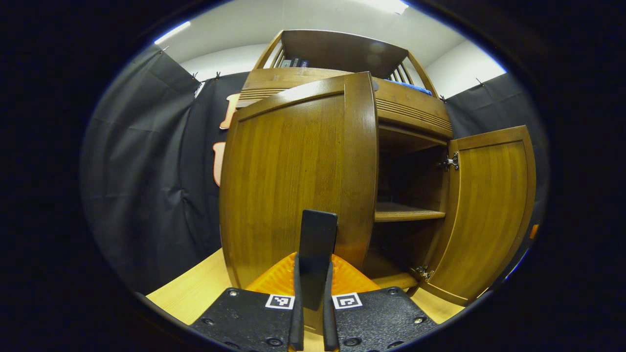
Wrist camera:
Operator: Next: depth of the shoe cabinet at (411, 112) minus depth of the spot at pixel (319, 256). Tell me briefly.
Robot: by 18.1 cm
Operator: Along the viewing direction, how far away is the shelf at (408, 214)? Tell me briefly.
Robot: Roughly 32.2 cm.
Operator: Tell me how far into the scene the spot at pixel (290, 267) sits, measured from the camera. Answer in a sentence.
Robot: Its depth is about 10.6 cm.
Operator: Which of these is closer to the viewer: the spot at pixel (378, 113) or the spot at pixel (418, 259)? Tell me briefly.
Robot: Looks like the spot at pixel (378, 113).
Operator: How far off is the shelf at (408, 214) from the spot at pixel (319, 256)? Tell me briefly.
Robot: Straight line: 31.2 cm.
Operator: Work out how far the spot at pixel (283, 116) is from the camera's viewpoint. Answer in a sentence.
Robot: The camera is 20.4 cm from the spot at pixel (283, 116).
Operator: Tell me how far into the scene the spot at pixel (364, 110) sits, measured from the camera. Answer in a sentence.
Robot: That's 14.3 cm.
